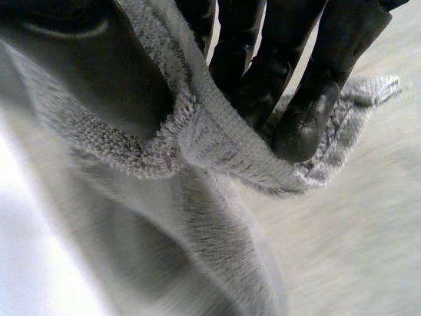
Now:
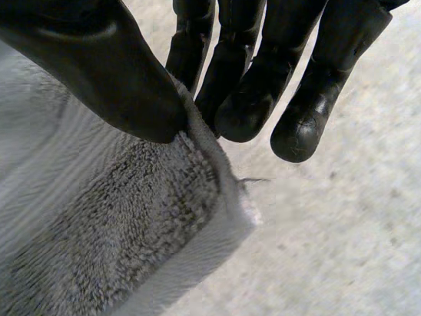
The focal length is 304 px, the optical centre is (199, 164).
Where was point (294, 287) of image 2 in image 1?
[407, 309]
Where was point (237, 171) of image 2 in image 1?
[338, 173]
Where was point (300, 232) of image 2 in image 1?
[415, 246]
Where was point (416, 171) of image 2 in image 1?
out of view
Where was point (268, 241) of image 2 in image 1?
[374, 252]
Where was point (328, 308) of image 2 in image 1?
out of view
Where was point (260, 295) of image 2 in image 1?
[365, 313]
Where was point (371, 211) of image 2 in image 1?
out of view
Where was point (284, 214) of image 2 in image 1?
[394, 223]
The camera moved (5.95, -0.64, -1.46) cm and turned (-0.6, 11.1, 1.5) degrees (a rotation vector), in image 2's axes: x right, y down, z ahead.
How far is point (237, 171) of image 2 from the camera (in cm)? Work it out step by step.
Same point in image 1: (338, 173)
Lens distortion: small
Corrected for the turn = (338, 173) rotated by (0.6, -11.1, -1.5) degrees = (272, 167)
Disparity in x = 272 − 237 = 35 px
Pixels from centre = 272 − 199 = 73 px
Depth = (focal length × move right − pixels from centre × move ahead) / disparity = (304 × 5.95 − 73 × (-1.46)) / 35 = (1808.8 − (-106.58)) / 35 = 1915.38 / 35 = 54.7 cm
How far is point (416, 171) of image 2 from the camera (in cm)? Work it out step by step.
Same point in image 1: out of view, so can't triangulate
Estimated depth ≈ 51.7 cm
